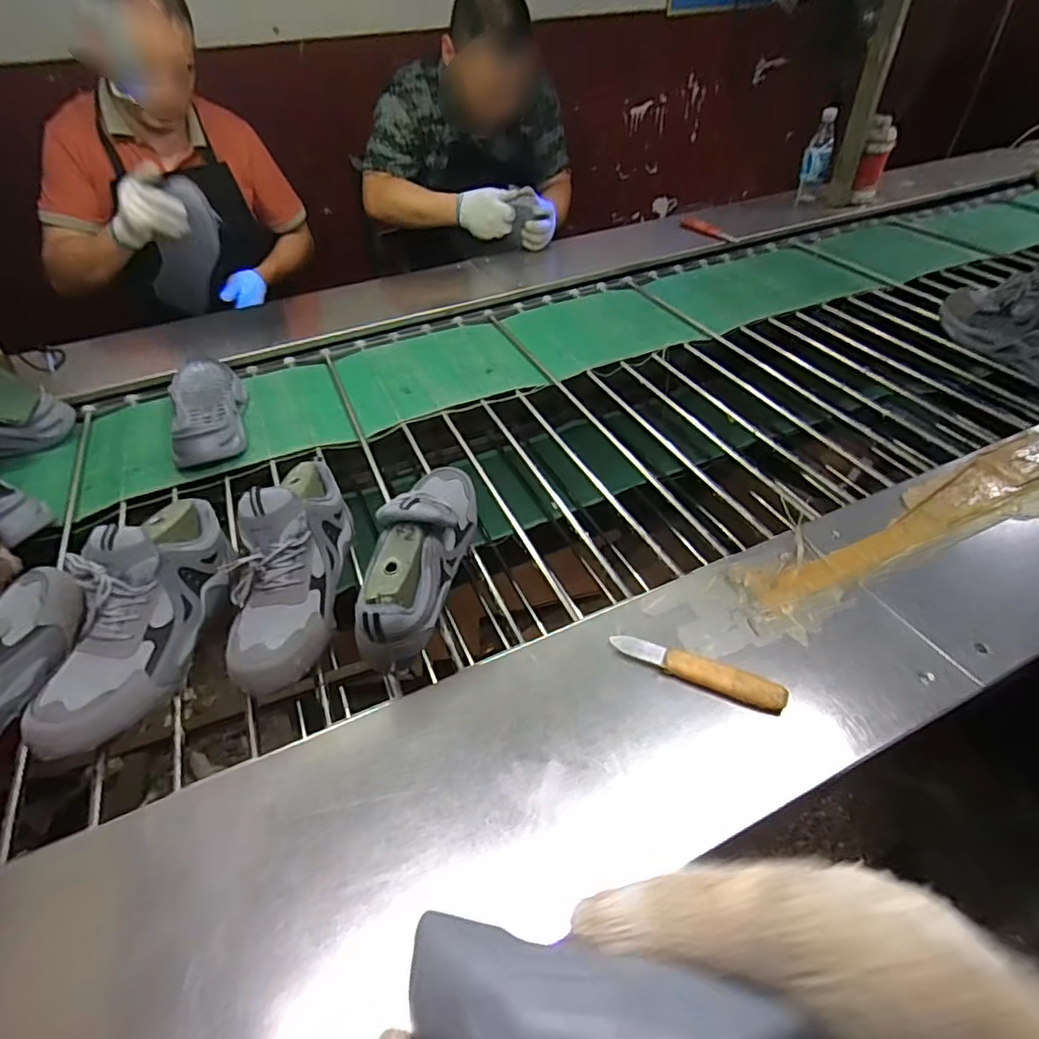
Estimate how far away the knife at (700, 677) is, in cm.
55.0
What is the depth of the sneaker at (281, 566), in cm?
63.1
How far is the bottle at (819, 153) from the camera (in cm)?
150.9
